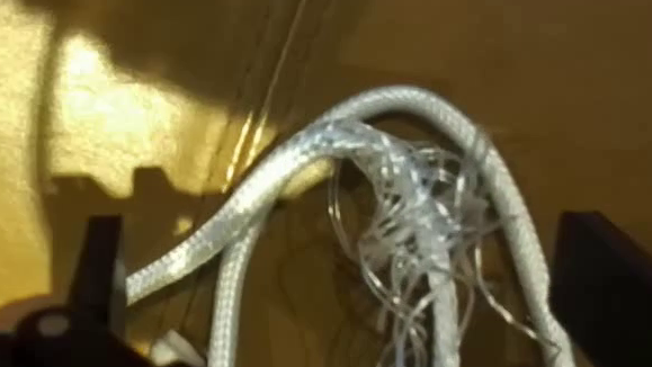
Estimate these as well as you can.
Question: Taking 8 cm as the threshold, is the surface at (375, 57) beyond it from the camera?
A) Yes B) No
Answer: A)

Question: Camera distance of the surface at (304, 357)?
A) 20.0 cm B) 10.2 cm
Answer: A)

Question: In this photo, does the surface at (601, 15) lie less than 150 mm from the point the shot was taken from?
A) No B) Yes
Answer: A)

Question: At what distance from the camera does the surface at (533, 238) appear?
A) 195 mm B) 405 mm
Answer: A)

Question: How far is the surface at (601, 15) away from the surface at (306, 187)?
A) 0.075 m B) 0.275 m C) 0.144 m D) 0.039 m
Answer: A)

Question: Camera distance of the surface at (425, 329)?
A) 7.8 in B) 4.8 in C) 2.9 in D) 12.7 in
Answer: A)

